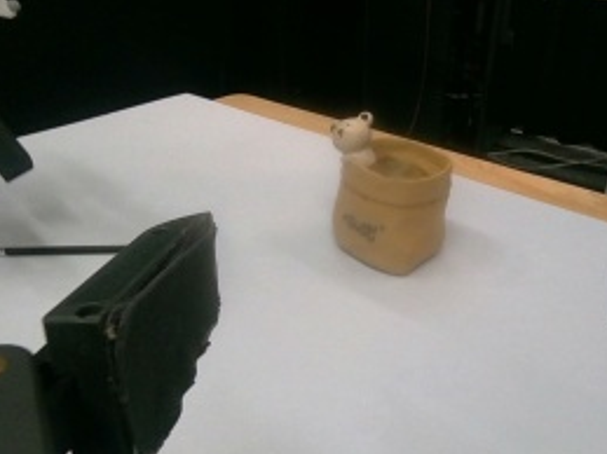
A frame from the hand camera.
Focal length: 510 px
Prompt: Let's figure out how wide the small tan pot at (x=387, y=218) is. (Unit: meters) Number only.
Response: 0.077

